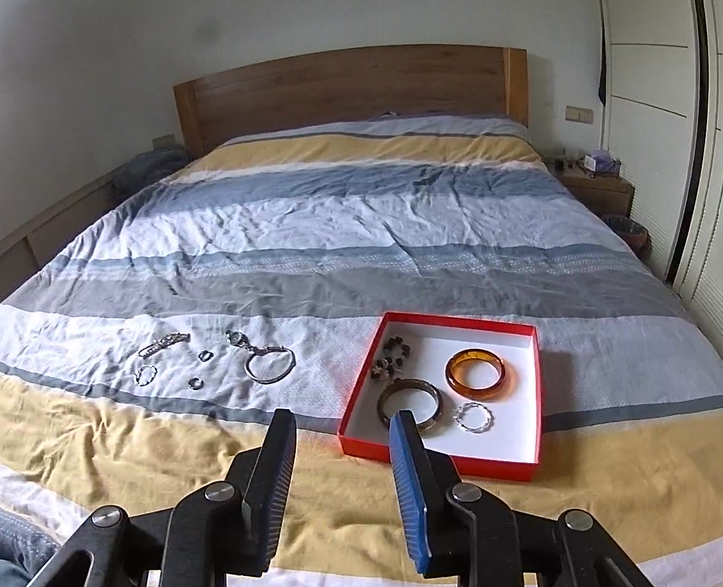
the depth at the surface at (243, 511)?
~65 millimeters
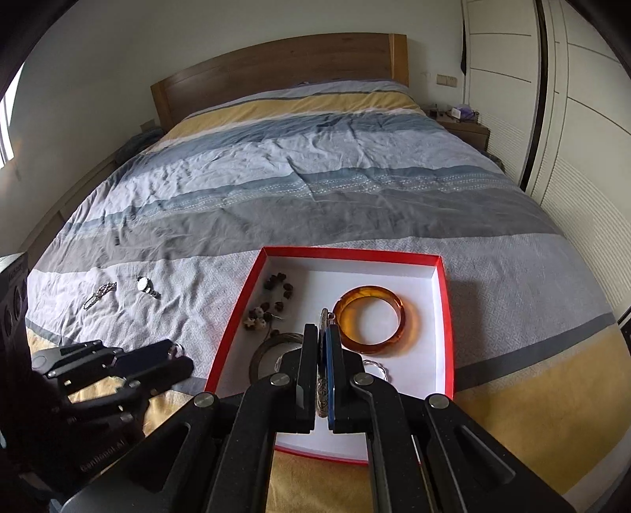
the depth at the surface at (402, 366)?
~208 millimeters
